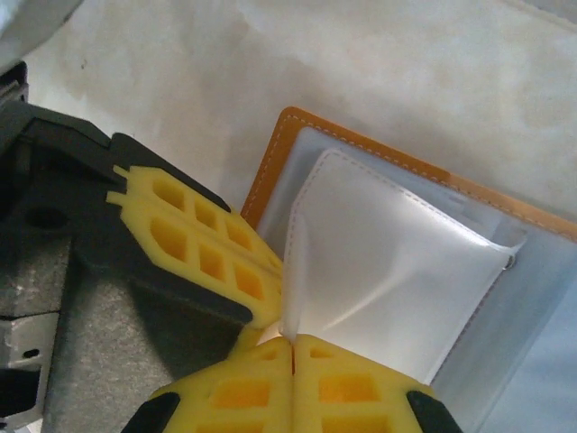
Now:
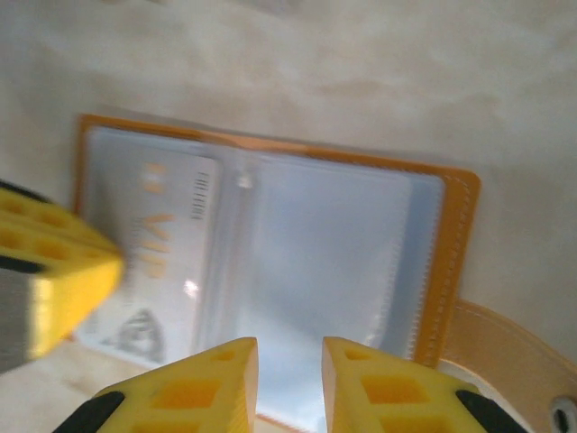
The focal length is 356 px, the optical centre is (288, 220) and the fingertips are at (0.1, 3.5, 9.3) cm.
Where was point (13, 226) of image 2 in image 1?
[211, 243]
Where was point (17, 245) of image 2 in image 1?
[219, 273]
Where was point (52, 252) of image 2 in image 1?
[248, 284]
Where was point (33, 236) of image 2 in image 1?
[229, 259]
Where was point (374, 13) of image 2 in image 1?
out of view
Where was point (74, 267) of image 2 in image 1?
[269, 312]
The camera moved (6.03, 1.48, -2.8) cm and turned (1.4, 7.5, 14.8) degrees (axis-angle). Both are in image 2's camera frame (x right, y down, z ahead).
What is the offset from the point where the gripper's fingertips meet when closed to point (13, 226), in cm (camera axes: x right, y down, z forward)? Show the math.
In image 1: (211, 243)
Lens distortion: small
Corrected for the turn = (211, 243) rotated by (-1.4, -7.5, -14.8) degrees = (171, 278)
Parallax in x = 171 - 13 = 158 px
Pixels from centre = 171 - 288 = -117 px
Depth = (focal length * move right - pixels from centre * move ahead) / parallax = (356 * 6.03 - (-117) * (-2.8)) / 158 = (2146.68 - 327.6) / 158 = 1819.08 / 158 = 11.5 cm
Right of the camera = (x - centre x) * depth / focal length = (13 - 288) * 11.5 / 356 = -8.9 cm
Down from the camera = (y - centre y) * depth / focal length = (226 - 220) * 11.5 / 356 = 0.2 cm
Offset = (right, down, depth) - fingertips = (-8.9, 0.2, 11.5) - (0.1, 3.5, 9.3) = (-9.0, -3.3, 2.2) cm
Is that point where the fingertips would close? no
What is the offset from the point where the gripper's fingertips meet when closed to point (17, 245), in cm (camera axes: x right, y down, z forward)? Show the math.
In image 1: (219, 273)
Lens distortion: small
Corrected for the turn = (219, 273) rotated by (-1.4, -7.5, -14.8) degrees = (187, 306)
Parallax in x = 187 - 17 = 170 px
Pixels from centre = 187 - 288 = -101 px
Depth = (focal length * move right - pixels from centre * move ahead) / parallax = (356 * 6.03 - (-101) * (-2.8)) / 170 = (2146.68 - 282.8) / 170 = 1863.88 / 170 = 11.0 cm
Right of the camera = (x - centre x) * depth / focal length = (17 - 288) * 11.0 / 356 = -8.4 cm
Down from the camera = (y - centre y) * depth / focal length = (245 - 220) * 11.0 / 356 = 0.8 cm
Offset = (right, down, depth) - fingertips = (-8.4, 0.8, 11.0) - (0.1, 3.5, 9.3) = (-8.5, -2.7, 1.7) cm
Is that point where the fingertips would close? no
